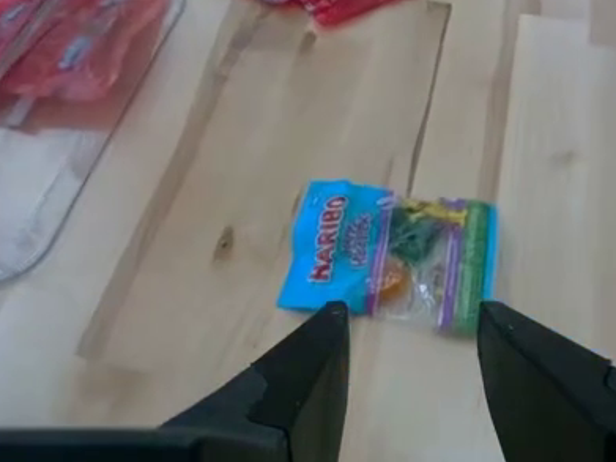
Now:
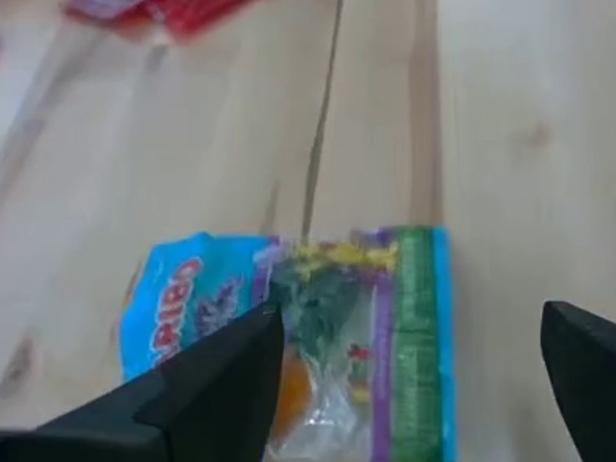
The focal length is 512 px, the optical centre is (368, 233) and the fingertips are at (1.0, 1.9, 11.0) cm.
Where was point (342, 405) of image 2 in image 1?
[427, 294]
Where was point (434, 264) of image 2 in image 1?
[488, 227]
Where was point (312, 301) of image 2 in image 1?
[413, 236]
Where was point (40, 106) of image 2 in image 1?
[222, 64]
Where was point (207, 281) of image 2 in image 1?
[351, 211]
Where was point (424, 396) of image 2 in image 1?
[474, 298]
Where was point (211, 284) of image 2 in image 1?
[354, 214]
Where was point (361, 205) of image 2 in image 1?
[448, 181]
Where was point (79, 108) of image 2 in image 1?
[251, 71]
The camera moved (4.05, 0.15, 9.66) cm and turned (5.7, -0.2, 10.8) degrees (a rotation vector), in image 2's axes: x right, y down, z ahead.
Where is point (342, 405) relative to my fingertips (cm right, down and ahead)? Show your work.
In image 1: (427, 294)
Lens distortion: small
Without the rotation = (427, 294) rotated by (-5.7, 0.2, -10.8) degrees = (445, 334)
Shift in x = 445 - 342 = 103 px
Pixels from centre = 445 - 368 = 77 px
Depth = (focal length * move right - pixels from centre * move ahead) / shift = (512 * 4.05 - 77 * 9.66) / 103 = (2073.6 - 743.82) / 103 = 1329.78 / 103 = 12.9 cm
Right of the camera = (x - centre x) * depth / focal length = (342 - 368) * 12.9 / 512 = -0.7 cm
Down from the camera = (y - centre y) * depth / focal length = (405 - 233) * 12.9 / 512 = 4.3 cm
From the fingertips = (right, down, depth) - fingertips = (-0.7, 4.3, 12.9) - (1.0, 1.9, 11.0) = (-1.7, 2.4, 1.9) cm
Between the fingers? no
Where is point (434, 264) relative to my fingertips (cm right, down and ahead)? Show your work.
In image 1: (488, 227)
Lens distortion: small
Without the rotation = (488, 227) rotated by (-5.7, 0.2, -10.8) degrees = (492, 255)
Shift in x = 492 - 434 = 58 px
Pixels from centre = 492 - 368 = 124 px
Depth = (focal length * move right - pixels from centre * move ahead) / shift = (512 * 4.05 - 124 * 9.66) / 58 = (2073.6 - 1197.84) / 58 = 875.76 / 58 = 15.1 cm
Right of the camera = (x - centre x) * depth / focal length = (434 - 368) * 15.1 / 512 = 1.9 cm
Down from the camera = (y - centre y) * depth / focal length = (264 - 233) * 15.1 / 512 = 0.9 cm
From the fingertips = (right, down, depth) - fingertips = (1.9, 0.9, 15.1) - (1.0, 1.9, 11.0) = (0.9, -1.0, 4.1) cm
Between the fingers? no
